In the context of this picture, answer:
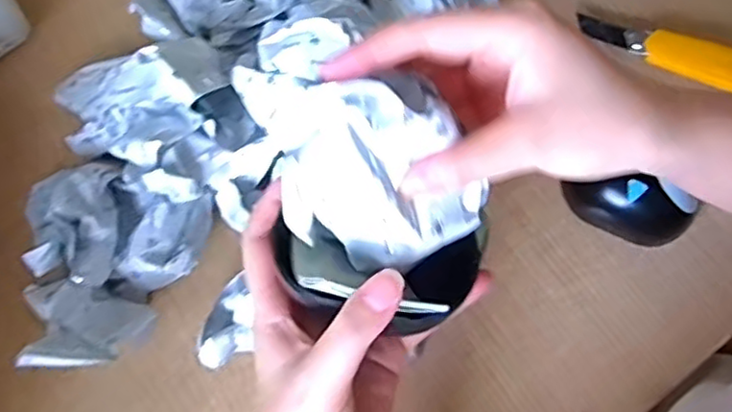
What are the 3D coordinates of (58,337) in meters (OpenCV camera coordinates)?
(-0.169, 0.072, 0.423)

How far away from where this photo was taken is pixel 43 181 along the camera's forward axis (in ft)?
1.57

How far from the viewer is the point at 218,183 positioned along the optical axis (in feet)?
1.49

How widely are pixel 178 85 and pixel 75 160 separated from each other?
14.6 cm

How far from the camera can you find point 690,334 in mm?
406

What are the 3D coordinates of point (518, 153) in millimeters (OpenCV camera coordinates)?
(60, -21, 250)

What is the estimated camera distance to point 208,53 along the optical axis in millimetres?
425

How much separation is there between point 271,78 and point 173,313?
169 mm

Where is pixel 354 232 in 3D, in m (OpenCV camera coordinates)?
(-0.003, 0.011, 0.290)

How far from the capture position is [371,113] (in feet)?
0.85

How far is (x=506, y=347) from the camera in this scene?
42.2cm

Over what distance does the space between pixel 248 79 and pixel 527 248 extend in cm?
20.7

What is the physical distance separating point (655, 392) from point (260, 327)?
251 millimetres

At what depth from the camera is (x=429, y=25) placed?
250mm

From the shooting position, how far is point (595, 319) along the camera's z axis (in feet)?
1.37

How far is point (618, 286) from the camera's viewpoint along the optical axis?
1.371 ft

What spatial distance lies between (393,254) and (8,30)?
0.36m

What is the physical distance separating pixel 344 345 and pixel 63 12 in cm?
40.4
